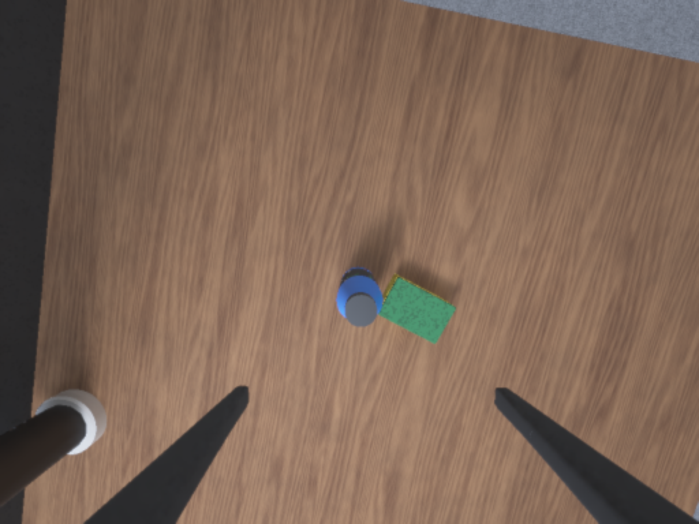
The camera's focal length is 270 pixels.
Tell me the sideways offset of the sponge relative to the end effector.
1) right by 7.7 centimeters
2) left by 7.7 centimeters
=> 1
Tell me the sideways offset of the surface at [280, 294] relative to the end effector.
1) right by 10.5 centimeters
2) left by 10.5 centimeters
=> 2
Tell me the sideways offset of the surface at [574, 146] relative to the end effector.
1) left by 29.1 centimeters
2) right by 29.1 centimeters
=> 2
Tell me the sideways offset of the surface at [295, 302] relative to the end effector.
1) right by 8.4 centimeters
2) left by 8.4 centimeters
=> 2
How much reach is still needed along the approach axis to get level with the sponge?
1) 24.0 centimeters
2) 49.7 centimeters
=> 1
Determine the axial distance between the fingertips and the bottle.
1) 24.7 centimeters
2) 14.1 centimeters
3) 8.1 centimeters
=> 2
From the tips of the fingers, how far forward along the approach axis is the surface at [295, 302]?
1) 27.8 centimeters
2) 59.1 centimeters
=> 1
